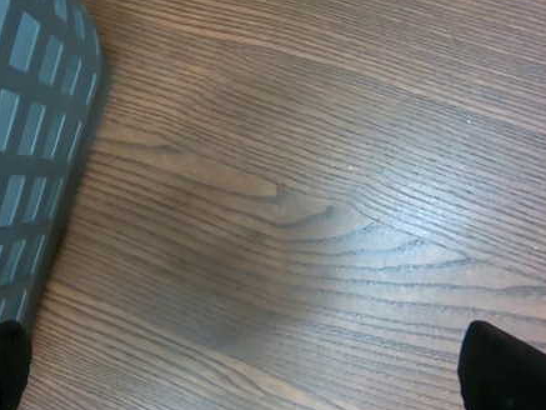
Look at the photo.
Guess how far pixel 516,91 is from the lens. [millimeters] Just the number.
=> 277
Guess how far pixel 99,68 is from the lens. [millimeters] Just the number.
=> 248
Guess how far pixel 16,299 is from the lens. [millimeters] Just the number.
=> 230
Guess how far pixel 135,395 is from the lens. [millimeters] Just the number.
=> 283
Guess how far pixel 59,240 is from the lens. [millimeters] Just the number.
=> 284
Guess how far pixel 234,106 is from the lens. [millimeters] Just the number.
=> 282
